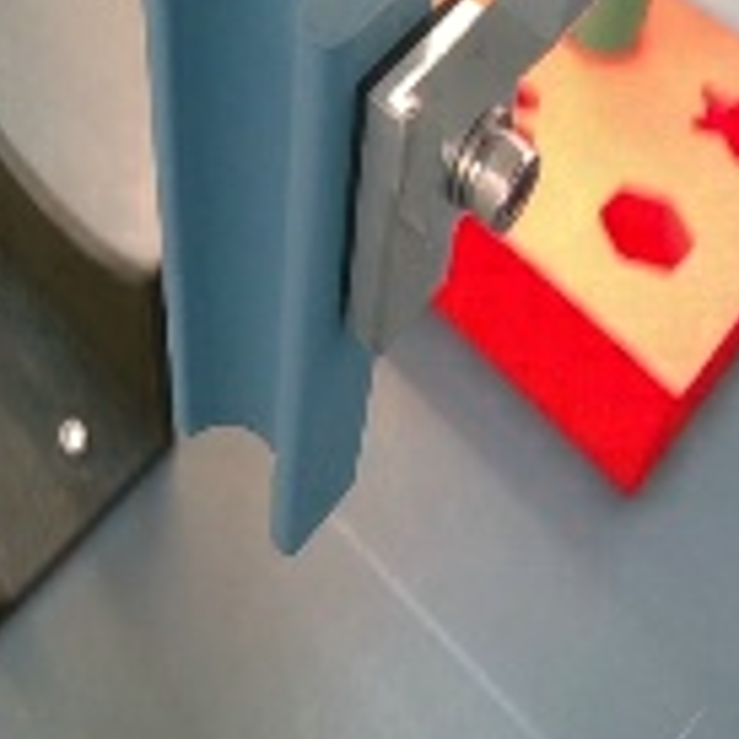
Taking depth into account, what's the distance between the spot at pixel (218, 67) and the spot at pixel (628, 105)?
277 millimeters.
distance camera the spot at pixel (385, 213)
119 millimeters.
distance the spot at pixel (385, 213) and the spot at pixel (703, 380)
238 millimeters.
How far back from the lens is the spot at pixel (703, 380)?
325 millimeters.
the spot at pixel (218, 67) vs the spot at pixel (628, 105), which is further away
The spot at pixel (628, 105).
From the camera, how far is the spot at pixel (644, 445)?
317 millimeters.
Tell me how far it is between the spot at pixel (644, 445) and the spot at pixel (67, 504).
208 millimeters.
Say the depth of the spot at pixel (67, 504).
294 millimeters.
